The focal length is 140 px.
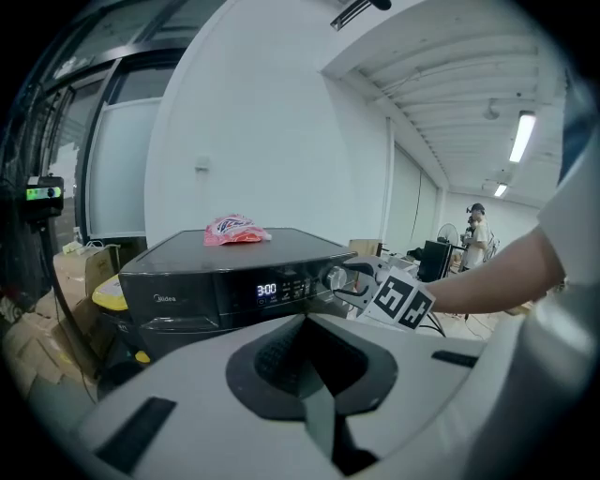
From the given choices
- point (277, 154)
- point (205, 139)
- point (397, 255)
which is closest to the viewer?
point (205, 139)

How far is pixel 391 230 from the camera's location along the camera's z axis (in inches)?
81.83

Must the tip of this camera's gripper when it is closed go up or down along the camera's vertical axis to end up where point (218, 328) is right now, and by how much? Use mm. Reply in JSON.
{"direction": "down", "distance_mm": 127}

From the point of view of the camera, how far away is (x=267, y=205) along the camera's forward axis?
38.78 inches

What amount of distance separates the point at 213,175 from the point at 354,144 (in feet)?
4.30

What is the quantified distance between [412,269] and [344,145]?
1.45m

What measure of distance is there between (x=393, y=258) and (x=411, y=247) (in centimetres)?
172.1

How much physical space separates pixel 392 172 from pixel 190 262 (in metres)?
2.14

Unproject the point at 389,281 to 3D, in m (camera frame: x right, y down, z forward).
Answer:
(0.137, 0.062, 0.194)

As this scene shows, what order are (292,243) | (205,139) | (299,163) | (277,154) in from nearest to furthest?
(292,243)
(205,139)
(277,154)
(299,163)

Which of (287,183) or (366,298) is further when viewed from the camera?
(287,183)

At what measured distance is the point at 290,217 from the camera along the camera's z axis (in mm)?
1086

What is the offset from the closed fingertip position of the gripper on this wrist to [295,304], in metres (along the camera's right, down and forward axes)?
(-0.021, 0.093, 0.206)

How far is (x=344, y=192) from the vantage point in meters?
1.27

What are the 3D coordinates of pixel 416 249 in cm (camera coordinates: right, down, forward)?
(266.2, 18.0, 272.4)

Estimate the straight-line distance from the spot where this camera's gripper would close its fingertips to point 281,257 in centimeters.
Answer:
22.0

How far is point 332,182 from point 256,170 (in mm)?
657

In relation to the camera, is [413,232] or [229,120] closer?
[229,120]

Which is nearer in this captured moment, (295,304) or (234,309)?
(234,309)

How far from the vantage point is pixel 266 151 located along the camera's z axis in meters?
0.88

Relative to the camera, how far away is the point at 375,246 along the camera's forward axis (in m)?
1.64

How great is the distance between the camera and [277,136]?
2.899 ft

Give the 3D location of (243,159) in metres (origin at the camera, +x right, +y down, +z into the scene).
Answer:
(-0.389, -0.553, 0.831)

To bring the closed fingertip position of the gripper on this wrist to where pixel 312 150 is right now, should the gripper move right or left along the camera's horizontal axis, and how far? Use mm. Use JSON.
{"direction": "right", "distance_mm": 85}

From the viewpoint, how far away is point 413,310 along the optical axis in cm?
15.0

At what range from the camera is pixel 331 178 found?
117.1cm

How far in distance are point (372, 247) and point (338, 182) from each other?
907 mm
